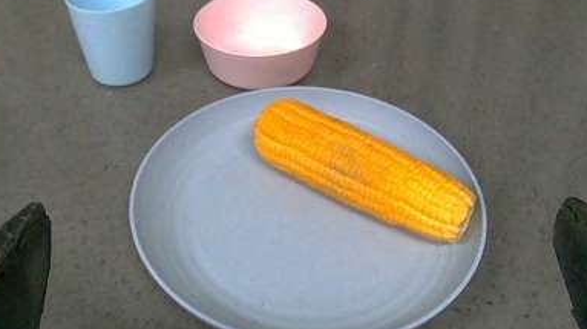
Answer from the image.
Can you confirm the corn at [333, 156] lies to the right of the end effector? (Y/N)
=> Y
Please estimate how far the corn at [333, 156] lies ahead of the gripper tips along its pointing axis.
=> 9.6 inches
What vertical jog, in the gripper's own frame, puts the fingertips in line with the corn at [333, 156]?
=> down: 6.8 inches
